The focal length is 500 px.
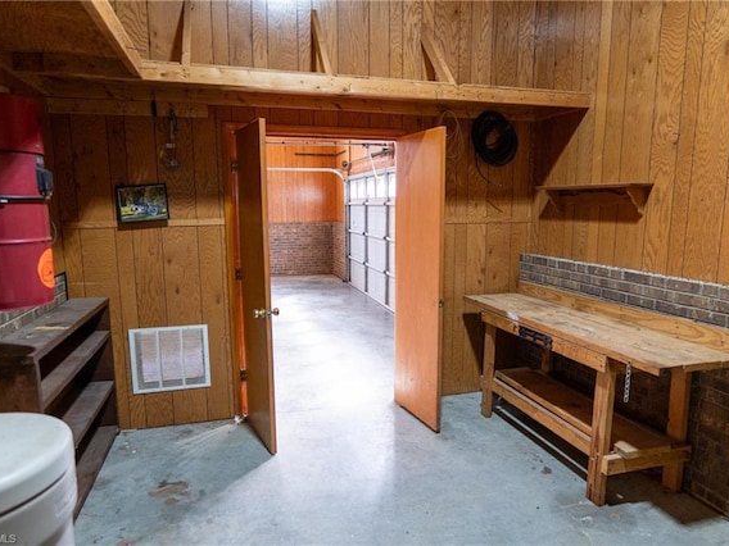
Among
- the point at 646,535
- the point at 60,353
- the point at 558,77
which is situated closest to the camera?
the point at 646,535

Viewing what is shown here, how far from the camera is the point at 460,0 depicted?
11.7 feet

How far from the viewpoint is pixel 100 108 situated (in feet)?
10.2

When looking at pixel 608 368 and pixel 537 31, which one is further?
pixel 537 31

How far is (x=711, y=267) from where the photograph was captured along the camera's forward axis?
252cm

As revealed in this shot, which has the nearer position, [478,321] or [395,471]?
[395,471]

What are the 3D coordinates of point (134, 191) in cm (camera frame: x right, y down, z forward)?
(-150, -53, 324)

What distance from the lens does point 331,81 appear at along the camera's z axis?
293 cm

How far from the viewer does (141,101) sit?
316cm

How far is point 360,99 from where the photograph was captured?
3.41m

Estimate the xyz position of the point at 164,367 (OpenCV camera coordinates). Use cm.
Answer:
(-139, 66, 347)

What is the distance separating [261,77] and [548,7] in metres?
2.33

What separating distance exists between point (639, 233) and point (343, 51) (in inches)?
89.3

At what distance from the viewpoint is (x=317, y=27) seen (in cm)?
325

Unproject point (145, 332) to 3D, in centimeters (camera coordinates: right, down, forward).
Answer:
(-149, 41, 340)

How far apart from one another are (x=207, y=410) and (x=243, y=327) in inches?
25.9

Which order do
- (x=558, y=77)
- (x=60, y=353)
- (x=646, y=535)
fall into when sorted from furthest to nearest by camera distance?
1. (x=558, y=77)
2. (x=60, y=353)
3. (x=646, y=535)

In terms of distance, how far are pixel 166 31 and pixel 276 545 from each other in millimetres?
3011

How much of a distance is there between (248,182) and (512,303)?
201 centimetres

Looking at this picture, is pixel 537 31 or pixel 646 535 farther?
pixel 537 31

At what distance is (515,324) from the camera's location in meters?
3.18

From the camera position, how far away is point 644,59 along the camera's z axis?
2.91 m

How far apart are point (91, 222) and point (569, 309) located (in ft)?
10.5
